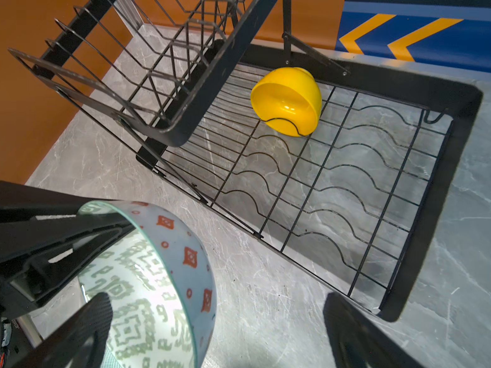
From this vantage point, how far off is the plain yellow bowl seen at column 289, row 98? 35.4 cm
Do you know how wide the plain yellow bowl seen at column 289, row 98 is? 11.1 cm
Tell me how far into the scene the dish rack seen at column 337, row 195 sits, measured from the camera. 31.9 cm
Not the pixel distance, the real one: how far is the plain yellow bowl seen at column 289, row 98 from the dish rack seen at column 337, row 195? 16.6 cm
